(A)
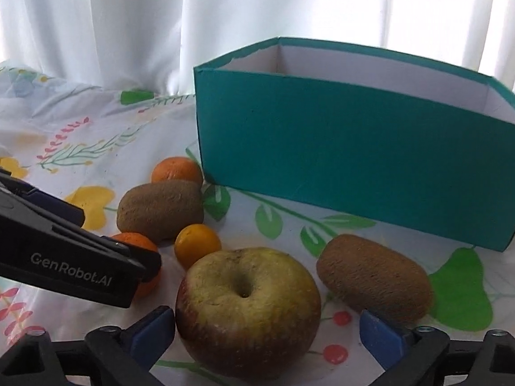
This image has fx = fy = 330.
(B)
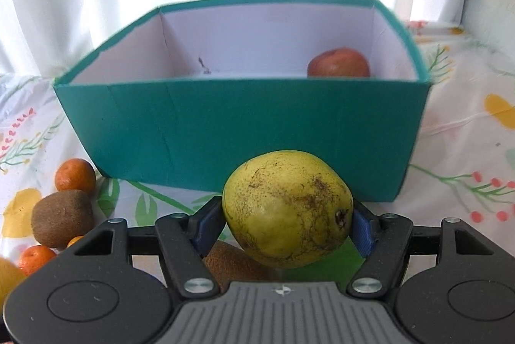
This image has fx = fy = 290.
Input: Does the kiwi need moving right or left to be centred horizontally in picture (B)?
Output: Right
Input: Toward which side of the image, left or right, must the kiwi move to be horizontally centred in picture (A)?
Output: Left
